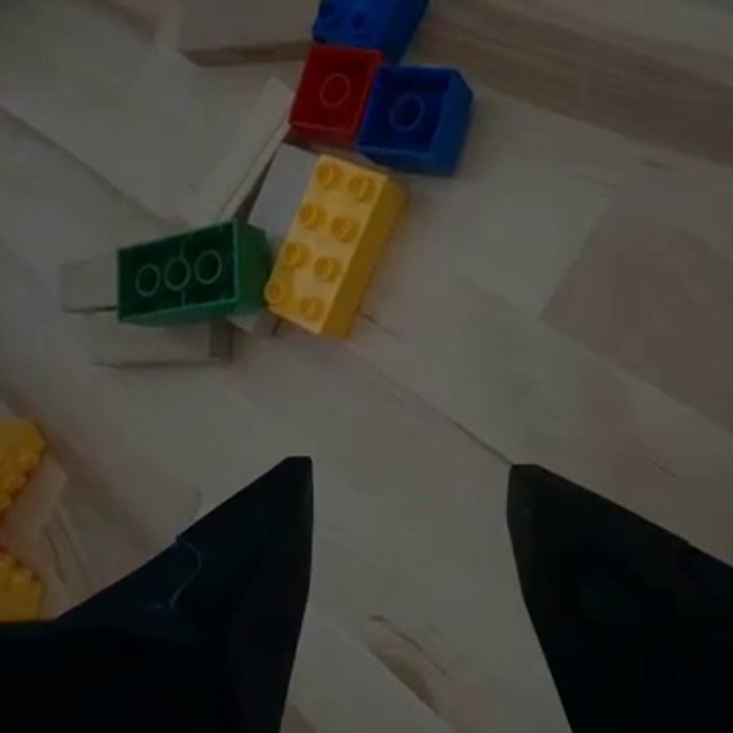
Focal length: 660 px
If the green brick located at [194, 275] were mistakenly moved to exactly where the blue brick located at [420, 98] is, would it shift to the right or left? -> Right.
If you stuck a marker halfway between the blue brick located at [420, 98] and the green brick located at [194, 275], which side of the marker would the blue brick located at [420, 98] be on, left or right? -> Right.
